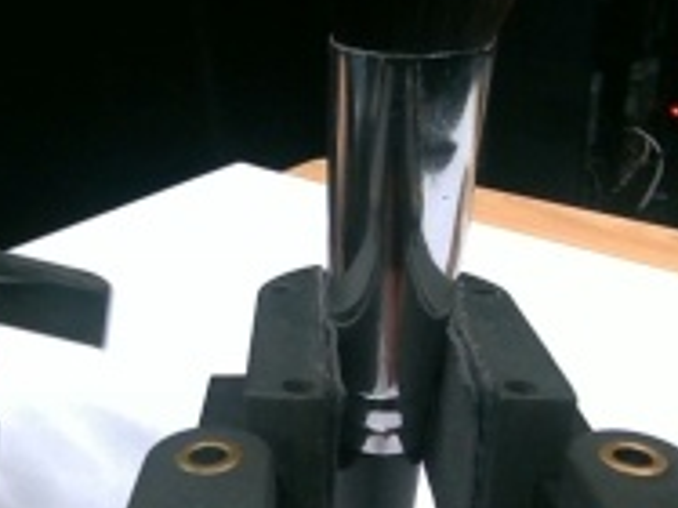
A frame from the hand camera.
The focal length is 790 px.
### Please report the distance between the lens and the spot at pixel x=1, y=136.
It's about 115.0 cm away.

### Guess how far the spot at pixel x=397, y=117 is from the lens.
The camera is 7.9 cm from the spot at pixel x=397, y=117.

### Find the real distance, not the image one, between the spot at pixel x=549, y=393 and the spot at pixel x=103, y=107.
That's roughly 131.2 cm.

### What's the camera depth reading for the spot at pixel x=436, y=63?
About 7.7 cm.

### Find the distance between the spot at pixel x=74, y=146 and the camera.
It's about 126.2 cm away.

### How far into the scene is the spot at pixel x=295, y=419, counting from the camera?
Approximately 7.5 cm.

